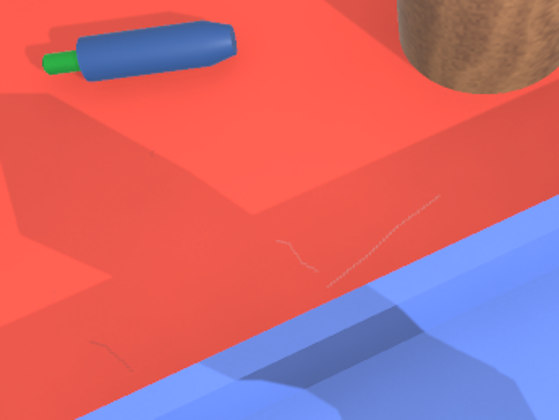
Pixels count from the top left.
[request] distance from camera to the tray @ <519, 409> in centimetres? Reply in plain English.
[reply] The distance from the camera to the tray @ <519, 409> is 14.3 cm.
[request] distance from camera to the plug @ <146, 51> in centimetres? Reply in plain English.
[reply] The distance from the camera to the plug @ <146, 51> is 20.3 cm.
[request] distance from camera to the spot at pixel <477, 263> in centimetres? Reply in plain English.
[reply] The distance from the camera to the spot at pixel <477, 263> is 14.1 cm.
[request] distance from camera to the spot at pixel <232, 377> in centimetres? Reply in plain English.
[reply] The distance from the camera to the spot at pixel <232, 377> is 13.9 cm.
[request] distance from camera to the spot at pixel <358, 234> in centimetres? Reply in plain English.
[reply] The distance from the camera to the spot at pixel <358, 234> is 17.4 cm.
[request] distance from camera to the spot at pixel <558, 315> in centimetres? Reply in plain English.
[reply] The distance from the camera to the spot at pixel <558, 315> is 15.2 cm.
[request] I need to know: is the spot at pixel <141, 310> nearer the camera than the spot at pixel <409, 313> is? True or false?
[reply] false
